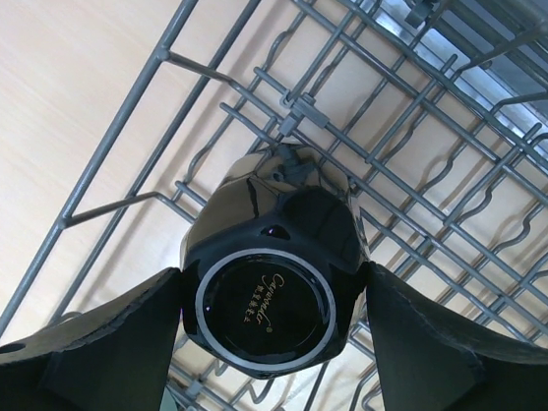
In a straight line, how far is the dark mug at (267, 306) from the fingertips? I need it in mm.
21 mm
